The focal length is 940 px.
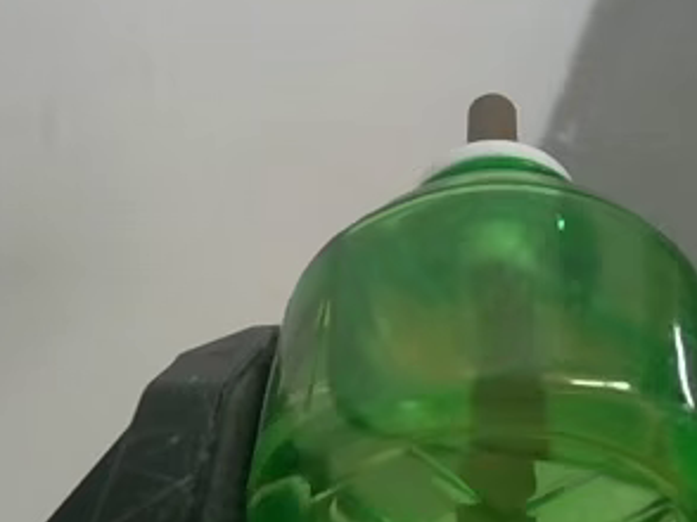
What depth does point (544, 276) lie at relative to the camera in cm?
7.7

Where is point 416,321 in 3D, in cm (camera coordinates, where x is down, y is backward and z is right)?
(0.5, -7.6, 0.6)

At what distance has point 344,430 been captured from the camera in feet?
0.237

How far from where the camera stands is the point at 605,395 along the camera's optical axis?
0.224 feet

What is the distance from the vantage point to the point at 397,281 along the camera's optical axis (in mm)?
80

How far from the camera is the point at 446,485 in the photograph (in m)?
0.074

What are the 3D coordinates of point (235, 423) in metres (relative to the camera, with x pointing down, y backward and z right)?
(0.014, -0.079, -0.009)

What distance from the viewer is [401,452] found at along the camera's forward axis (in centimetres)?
7.2

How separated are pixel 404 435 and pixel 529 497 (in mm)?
12

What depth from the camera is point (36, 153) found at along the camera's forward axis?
0.798 ft

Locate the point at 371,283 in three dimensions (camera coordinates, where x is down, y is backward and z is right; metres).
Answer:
(0.002, -0.082, 0.002)

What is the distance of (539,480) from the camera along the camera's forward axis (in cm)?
7.3

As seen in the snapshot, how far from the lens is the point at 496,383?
0.069 m

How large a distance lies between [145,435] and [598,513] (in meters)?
0.037
